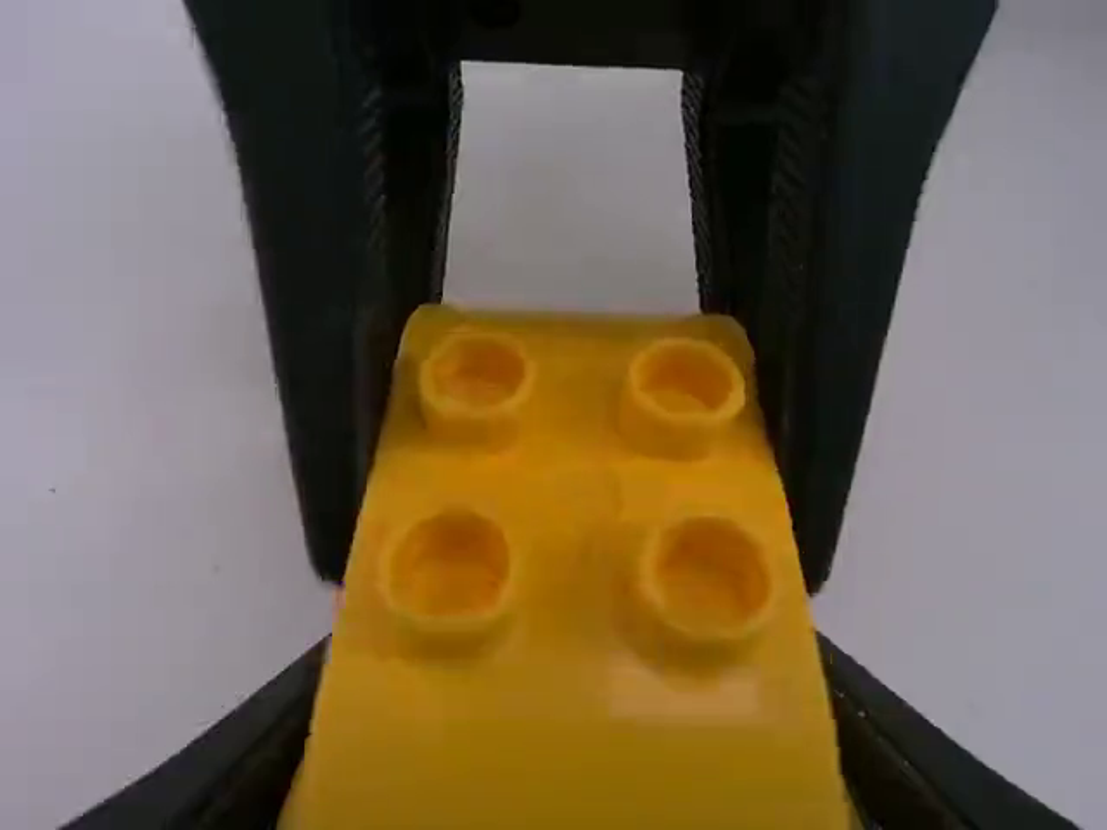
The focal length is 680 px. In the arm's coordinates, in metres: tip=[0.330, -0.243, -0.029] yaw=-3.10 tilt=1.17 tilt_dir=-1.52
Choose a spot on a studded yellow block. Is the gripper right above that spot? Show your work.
Studded yellow block: at (575, 640)
Spot straight below the gripper: (571, 666)
Error right in the picture ≈ 0.001 m
Error up in the picture ≈ -0.015 m, after correcting for the viewing angle (in raw pixels, the point is above the landing spot)
Picture right, in the arm's axes = (cos(yaw), sin(yaw)) = (cos(-3.10), sin(-3.10)) = (-0.999, -0.042)
Picture up, in the arm's axes = (-sin(yaw), cos(yaw)) = (0.042, -0.999)
Move = error right × picture right + error up × picture up = 0.001 × (-0.999, -0.042) + (-0.015) × (0.042, -0.999) = (-0.002, 0.015) m
Target = tip + move = (0.330, -0.243) + (-0.002, 0.015) = (0.328, -0.228) m
Length of the move = √((-0.002)² + 0.015²) = 0.015 m
Lined up (within 0.02 m)? 0.015 < 0.02, so yes
